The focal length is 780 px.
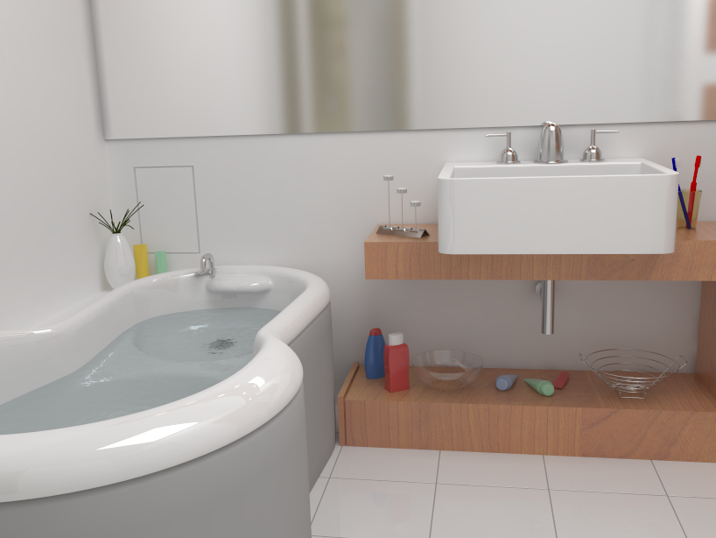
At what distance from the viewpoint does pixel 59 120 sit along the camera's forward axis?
260cm

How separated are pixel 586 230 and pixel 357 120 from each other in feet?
3.12

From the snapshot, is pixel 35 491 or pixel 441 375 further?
pixel 441 375

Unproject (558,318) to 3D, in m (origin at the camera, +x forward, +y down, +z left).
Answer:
(2.80, 0.18, -0.72)

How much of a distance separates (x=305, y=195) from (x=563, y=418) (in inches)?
46.6

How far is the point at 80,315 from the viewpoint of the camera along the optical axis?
2.26 metres

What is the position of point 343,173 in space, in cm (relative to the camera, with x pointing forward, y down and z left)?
(281, -34, 5)

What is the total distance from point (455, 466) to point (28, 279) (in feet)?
4.85

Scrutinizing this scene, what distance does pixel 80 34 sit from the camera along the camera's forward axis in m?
2.74

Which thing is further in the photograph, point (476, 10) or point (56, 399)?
point (476, 10)

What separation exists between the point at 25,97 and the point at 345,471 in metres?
1.55

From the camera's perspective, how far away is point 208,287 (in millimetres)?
2804

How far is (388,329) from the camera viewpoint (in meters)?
2.91

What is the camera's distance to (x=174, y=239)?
2.97 m

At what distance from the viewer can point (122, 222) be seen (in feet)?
9.37

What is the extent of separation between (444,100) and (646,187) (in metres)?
0.82

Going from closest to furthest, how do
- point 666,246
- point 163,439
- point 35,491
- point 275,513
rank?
point 35,491, point 163,439, point 275,513, point 666,246

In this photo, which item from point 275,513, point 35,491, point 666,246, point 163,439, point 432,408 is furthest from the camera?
point 432,408

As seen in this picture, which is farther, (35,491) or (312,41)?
(312,41)

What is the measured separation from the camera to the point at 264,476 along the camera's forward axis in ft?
4.67

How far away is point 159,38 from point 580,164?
154cm

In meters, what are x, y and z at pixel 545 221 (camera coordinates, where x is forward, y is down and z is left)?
(2.20, -0.13, -0.53)

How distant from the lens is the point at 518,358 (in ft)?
9.38
